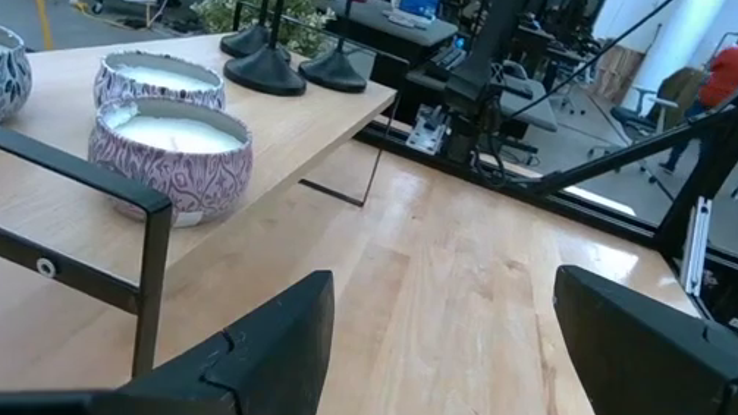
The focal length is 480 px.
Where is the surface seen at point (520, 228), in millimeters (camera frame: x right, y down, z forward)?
(213, 29, 658)

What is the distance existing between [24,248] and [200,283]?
0.22 meters

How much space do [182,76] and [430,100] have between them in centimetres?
82.4

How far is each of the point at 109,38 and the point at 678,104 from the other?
484.4 centimetres

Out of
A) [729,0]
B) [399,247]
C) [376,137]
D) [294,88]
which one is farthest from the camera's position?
[729,0]

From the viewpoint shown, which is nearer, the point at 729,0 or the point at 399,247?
the point at 399,247

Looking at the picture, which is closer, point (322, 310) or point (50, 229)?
point (322, 310)

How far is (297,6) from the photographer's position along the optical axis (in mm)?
644

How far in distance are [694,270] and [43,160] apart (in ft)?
2.51

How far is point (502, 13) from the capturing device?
2.170 ft

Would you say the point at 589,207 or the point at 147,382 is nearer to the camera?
the point at 147,382

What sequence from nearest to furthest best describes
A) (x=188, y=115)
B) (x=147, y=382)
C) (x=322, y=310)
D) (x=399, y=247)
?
1. (x=147, y=382)
2. (x=322, y=310)
3. (x=188, y=115)
4. (x=399, y=247)

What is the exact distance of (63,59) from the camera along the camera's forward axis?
32.2 cm

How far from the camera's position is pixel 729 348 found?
0.06 m

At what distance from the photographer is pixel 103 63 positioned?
0.23m

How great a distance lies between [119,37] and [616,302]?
422.9 centimetres

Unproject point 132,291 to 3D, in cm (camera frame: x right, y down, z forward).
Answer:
(-7.8, 2.8, 16.1)

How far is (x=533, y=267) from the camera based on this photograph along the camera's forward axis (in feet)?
1.86

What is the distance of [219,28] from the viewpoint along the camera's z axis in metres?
0.63

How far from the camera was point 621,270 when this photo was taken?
24.87 inches

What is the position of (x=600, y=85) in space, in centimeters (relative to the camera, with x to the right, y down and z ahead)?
(243.0, -127.6, 480.6)

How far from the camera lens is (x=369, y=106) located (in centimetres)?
43.6

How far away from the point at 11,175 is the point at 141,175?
0.212 feet
